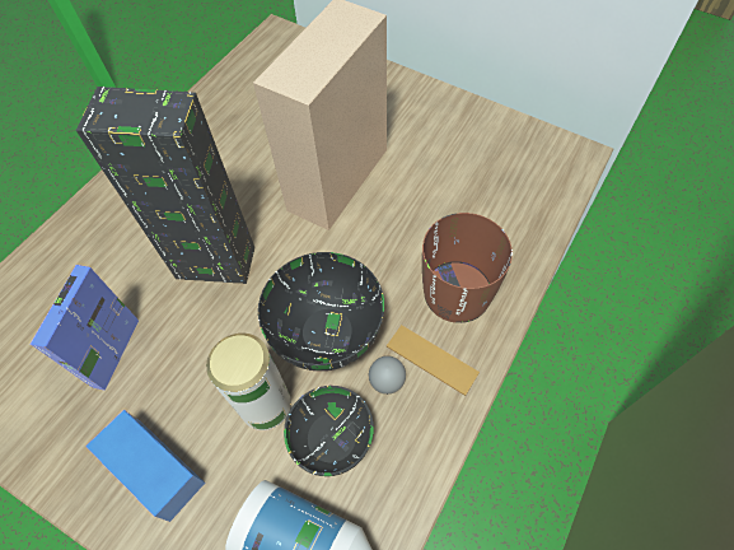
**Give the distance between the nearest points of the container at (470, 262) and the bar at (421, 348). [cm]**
3.3

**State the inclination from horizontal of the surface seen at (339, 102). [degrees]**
90

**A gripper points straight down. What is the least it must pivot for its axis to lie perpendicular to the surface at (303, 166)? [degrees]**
90

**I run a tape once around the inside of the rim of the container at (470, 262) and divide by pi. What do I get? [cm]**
9.2

